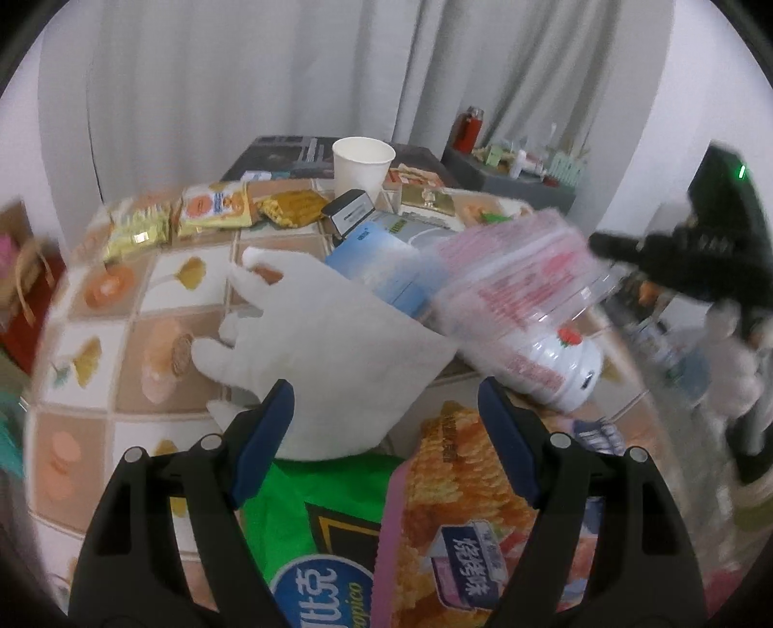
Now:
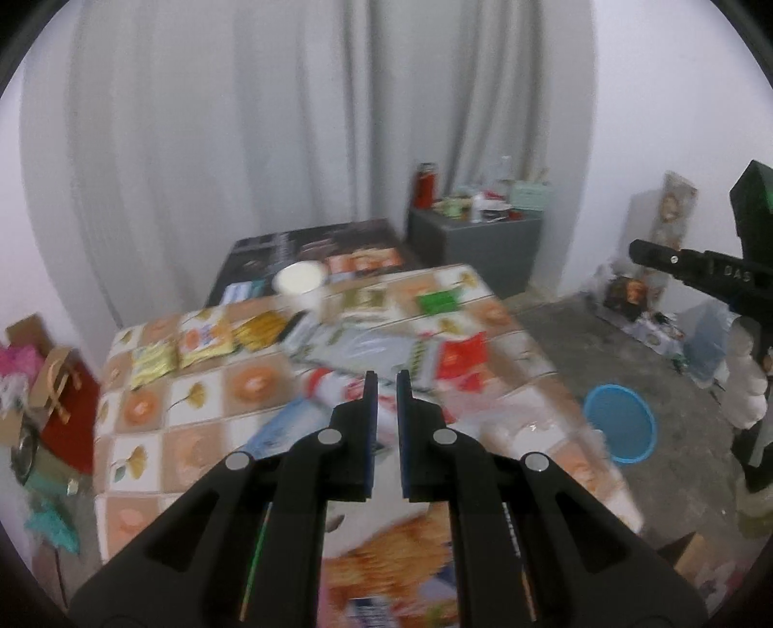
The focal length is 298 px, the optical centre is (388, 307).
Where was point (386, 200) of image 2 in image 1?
[426, 133]
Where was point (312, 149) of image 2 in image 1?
[364, 60]
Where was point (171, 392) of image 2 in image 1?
[155, 267]
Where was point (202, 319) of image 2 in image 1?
[214, 189]
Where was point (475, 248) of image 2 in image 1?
hidden
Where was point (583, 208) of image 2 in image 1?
[616, 198]
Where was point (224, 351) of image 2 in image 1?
[240, 224]
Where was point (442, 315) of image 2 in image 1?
hidden
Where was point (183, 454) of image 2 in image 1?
[155, 355]
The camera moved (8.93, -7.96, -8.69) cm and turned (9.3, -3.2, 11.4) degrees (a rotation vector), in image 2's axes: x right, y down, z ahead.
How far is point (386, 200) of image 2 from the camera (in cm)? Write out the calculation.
Same point in image 1: (426, 133)
Lens distortion: too large to triangulate
Depth ≈ 110.2 cm
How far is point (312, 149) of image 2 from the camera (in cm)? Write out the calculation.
Same point in image 1: (364, 60)
Lens distortion: too large to triangulate
Depth ≈ 89.9 cm
